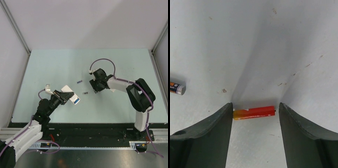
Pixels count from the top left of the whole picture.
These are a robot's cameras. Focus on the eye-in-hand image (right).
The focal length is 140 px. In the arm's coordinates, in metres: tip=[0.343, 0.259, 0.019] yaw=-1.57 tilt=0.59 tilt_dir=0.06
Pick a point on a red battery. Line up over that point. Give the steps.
Red battery: at (254, 112)
Spot straight below the gripper: (255, 105)
Gap right in the image ≈ -0.001 m
Gap up in the image ≈ -0.006 m
Image right, in the arm's axes = (cos(yaw), sin(yaw)) = (cos(-1.57), sin(-1.57)) = (0.001, -1.000)
Image up, in the arm's axes = (-sin(yaw), cos(yaw)) = (1.000, 0.001)
Move = gap right × image right + gap up × image up = -0.001 × (0.001, -1.000) + (-0.006) × (1.000, 0.001) = (-0.006, 0.001) m
New position = tip + move = (0.343, 0.259) + (-0.006, 0.001) = (0.337, 0.260) m
Length of the move = √((-0.006)² + 0.001²) = 0.006 m
Already lined up (within 0.02 m)? 0.006 < 0.02, so yes
